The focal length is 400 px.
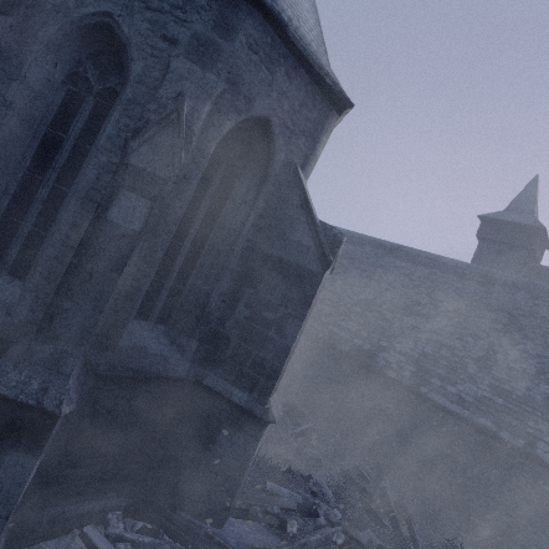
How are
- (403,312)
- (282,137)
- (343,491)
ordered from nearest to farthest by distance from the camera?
(282,137), (343,491), (403,312)

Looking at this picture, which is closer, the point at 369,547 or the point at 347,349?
the point at 369,547

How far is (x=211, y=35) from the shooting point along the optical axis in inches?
188

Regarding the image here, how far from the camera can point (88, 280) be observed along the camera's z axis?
381 cm

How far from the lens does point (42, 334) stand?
12.3ft

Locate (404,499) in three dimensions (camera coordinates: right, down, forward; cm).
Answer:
(324, 564, 1105)

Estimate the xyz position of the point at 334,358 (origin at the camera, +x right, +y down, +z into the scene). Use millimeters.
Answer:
(2327, 3220, 16430)

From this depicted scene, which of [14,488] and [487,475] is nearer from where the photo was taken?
[14,488]

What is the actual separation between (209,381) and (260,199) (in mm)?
3019

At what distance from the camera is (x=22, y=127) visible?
191 inches

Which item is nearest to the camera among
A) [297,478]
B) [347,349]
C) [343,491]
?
[297,478]

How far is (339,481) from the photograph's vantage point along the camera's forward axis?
1039cm

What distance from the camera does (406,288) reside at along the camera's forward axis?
19.5m

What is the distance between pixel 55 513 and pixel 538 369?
48.8 ft

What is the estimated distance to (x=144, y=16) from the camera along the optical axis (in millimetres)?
4637

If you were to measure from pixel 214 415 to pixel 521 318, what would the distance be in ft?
49.4

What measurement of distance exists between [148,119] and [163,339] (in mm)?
3551

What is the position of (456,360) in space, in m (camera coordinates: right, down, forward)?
(6.47, 2.99, 15.17)

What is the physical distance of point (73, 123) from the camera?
16.8ft

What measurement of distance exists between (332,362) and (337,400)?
1.42m

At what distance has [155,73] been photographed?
15.2 ft

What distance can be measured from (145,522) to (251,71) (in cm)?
682

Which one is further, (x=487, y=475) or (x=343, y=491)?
(x=487, y=475)
